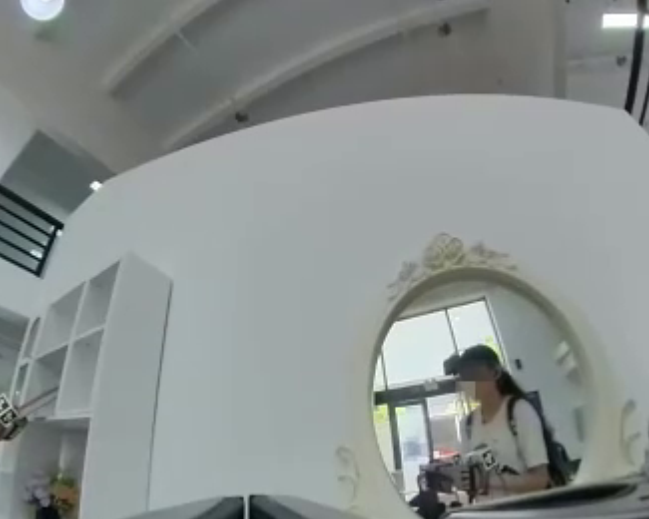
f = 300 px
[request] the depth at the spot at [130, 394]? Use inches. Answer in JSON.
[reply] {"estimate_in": 29.5}
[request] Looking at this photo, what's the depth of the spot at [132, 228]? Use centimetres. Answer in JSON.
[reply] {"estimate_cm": 160.9}
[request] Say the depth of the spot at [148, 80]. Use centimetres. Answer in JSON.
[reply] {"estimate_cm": 387.0}
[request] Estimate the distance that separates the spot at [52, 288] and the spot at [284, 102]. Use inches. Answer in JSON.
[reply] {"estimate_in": 154.5}
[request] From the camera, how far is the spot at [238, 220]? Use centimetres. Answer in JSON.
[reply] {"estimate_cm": 119.0}
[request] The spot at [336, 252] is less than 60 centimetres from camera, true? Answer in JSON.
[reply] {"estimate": false}
